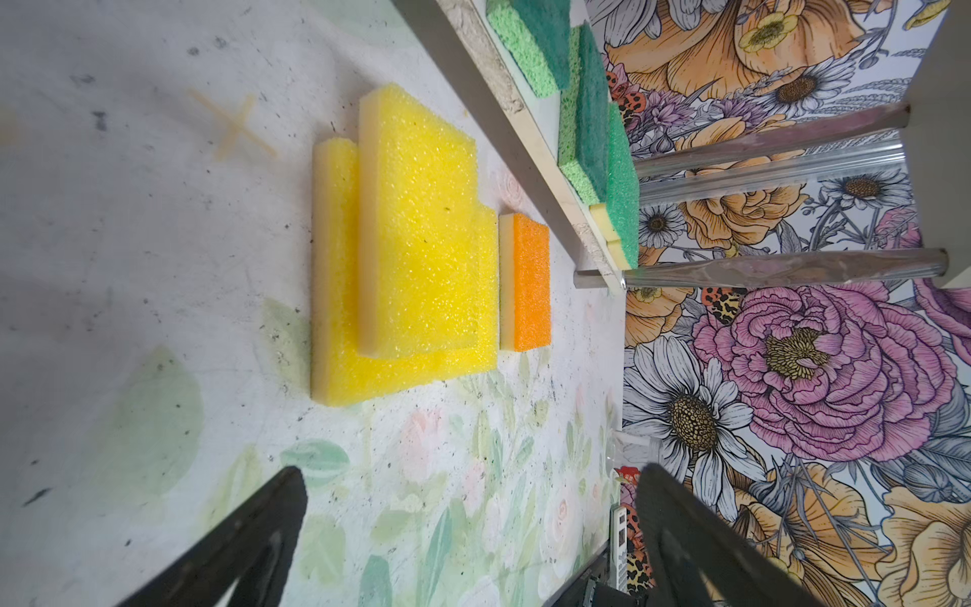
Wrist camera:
- To close the horizontal gap between the orange foam sponge near (524, 236) and the gripper by moving only the gripper, should it be shifted left or right?
= right
- If I nudge the orange foam sponge near (524, 236) horizontally to decrease its separation from the gripper, does it move left or right?
= left
- Which has less clearance from the photo's bottom edge, the orange foam sponge near (524, 236) or the dark green sponge near (531, 24)?
= the orange foam sponge
- Would a camera move just long enough to touch the orange foam sponge near (524, 236) be too short to touch the dark green sponge near (531, 24)?
= no
